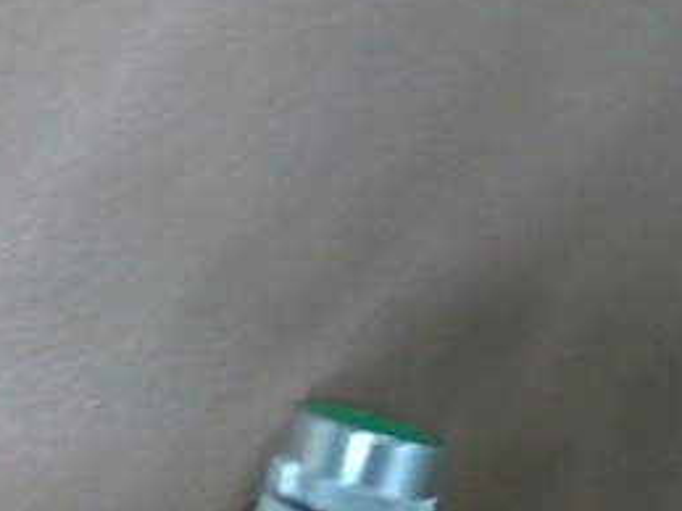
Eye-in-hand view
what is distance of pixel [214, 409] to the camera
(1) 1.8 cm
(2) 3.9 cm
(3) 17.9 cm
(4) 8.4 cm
(3) 17.9 cm

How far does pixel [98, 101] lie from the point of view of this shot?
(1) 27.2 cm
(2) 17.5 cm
(2) 17.5 cm

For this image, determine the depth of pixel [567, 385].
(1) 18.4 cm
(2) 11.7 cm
(1) 18.4 cm

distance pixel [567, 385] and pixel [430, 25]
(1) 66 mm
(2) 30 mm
(1) 66 mm

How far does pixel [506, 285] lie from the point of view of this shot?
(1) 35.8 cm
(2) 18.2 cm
(2) 18.2 cm

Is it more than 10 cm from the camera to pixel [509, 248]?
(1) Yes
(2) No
(1) Yes

